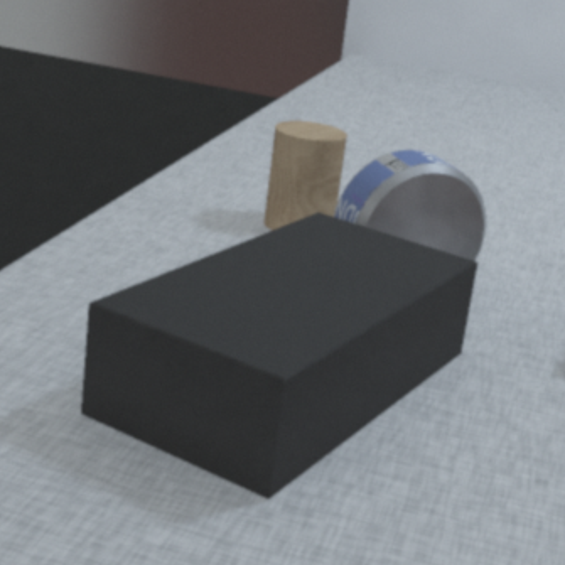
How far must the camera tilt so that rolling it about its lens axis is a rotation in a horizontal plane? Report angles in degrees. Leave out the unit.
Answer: 68
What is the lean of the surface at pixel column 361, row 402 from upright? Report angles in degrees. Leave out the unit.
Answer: 0
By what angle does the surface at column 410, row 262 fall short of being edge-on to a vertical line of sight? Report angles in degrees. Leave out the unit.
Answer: 90
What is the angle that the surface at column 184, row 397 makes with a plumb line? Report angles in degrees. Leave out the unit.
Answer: 0
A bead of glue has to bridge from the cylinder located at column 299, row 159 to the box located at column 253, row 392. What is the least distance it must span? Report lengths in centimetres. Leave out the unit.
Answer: 10.2
